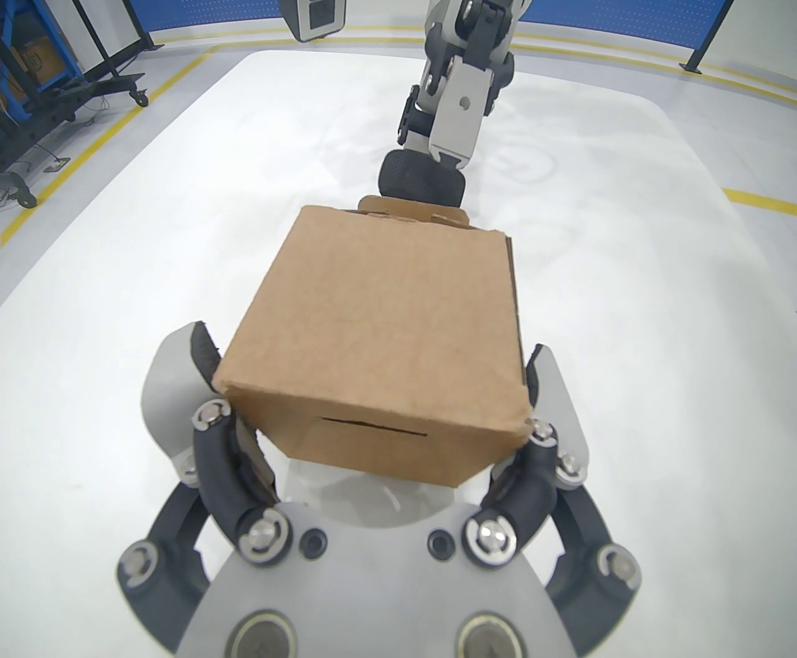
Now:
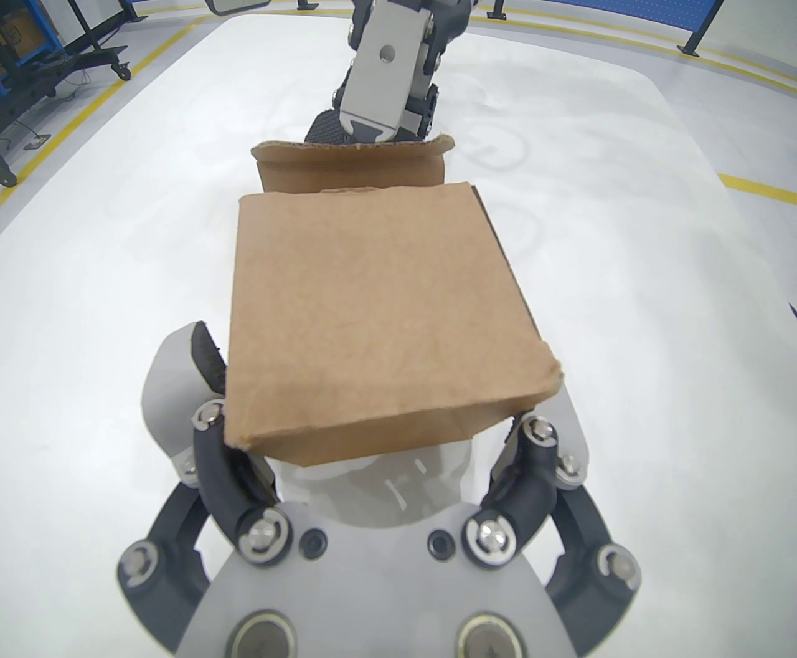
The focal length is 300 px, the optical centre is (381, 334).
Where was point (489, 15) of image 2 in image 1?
hidden
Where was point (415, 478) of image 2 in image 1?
hidden
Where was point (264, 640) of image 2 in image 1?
on the gripper
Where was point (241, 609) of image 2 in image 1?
on the gripper
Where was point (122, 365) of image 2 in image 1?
hidden
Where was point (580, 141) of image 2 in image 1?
[600, 159]
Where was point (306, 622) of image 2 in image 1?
on the gripper
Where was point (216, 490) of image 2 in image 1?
on the gripper
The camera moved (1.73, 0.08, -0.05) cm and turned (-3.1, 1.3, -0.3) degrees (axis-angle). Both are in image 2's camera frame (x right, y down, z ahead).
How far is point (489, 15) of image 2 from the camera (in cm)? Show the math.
Match in image 1: hidden, so can't triangulate
Estimated depth ≈ 202.7 cm
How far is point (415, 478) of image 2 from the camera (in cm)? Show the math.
Match in image 1: hidden, so can't triangulate
Estimated depth ≈ 13.3 cm
